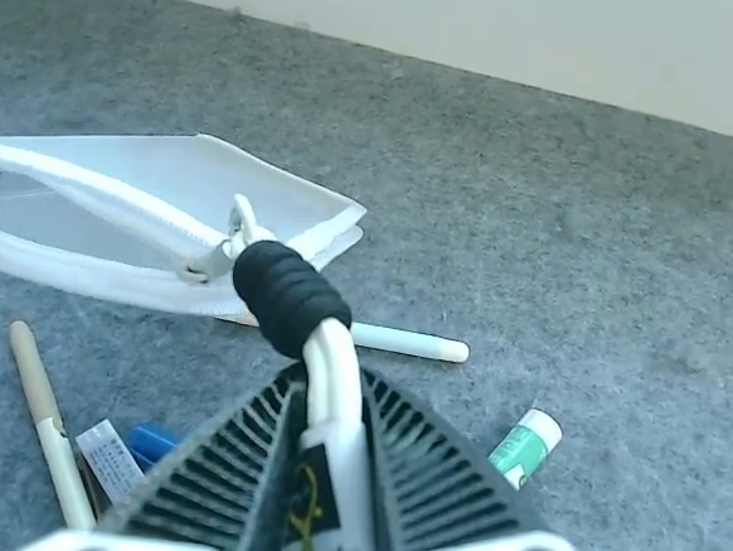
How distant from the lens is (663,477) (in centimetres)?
28.3

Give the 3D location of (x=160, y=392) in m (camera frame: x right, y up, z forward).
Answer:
(-0.104, -0.059, 0.289)

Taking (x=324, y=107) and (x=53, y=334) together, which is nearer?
(x=53, y=334)

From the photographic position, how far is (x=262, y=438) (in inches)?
4.04

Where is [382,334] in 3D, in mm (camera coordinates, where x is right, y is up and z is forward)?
(9, -33, 311)

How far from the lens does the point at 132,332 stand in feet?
1.013

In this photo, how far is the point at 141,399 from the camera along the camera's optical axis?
28.6 centimetres

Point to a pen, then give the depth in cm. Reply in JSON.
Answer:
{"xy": [290, 294], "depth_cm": 12.1}

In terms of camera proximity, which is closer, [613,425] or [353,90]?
[613,425]

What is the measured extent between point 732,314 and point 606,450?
0.135 metres

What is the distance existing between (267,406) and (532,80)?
45.3 cm

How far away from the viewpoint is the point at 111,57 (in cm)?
46.5

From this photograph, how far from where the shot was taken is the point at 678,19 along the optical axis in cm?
41.8

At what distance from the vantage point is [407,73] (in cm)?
48.5

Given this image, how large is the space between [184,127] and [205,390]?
217mm

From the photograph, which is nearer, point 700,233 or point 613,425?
point 613,425

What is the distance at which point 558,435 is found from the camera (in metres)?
0.276

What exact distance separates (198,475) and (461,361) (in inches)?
9.17
